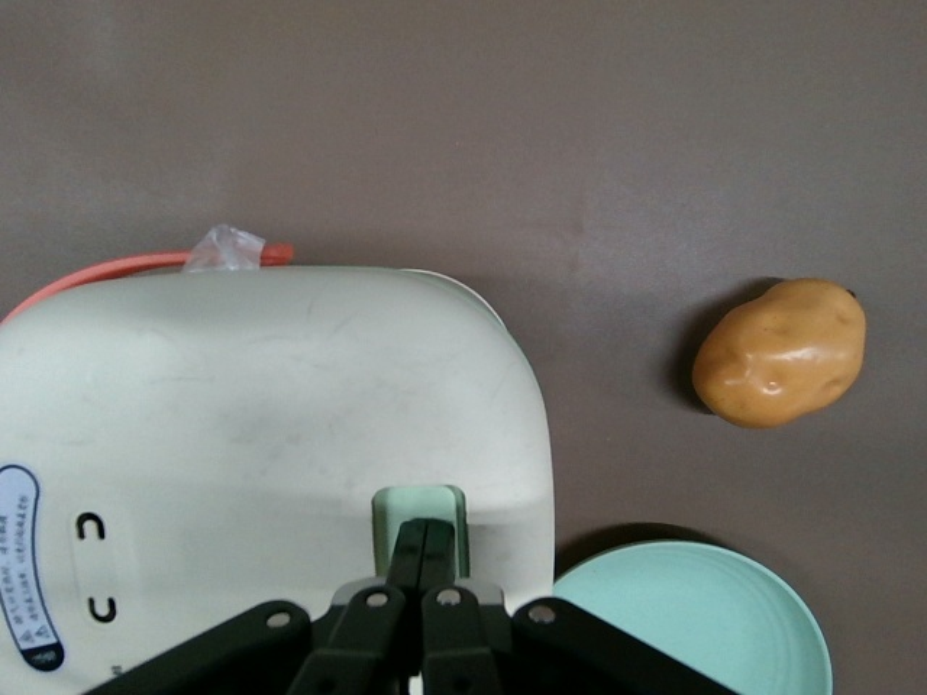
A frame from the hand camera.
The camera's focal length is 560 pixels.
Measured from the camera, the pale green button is 15.4 cm away.
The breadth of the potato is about 9.1 cm.
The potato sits 27.5 cm from the camera.
